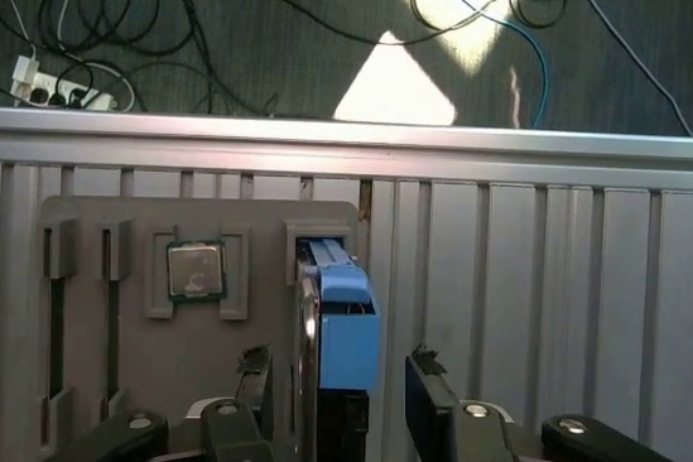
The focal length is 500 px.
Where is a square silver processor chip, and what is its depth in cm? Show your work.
Position in the image: (196, 261)
Edge pixels: (195, 242), (195, 298)
Apparent size = 298 - 242 = 56 px
Physical size ≈ 3.5 cm
Distance from the camera = focal length × physical size / apparent size = 500 × 3.5 / 56 = 31.2 cm
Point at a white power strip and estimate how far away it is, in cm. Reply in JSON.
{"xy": [33, 86], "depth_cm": 114.4}
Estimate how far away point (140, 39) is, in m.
1.149
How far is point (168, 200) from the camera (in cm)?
32.3
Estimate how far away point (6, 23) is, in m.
1.150
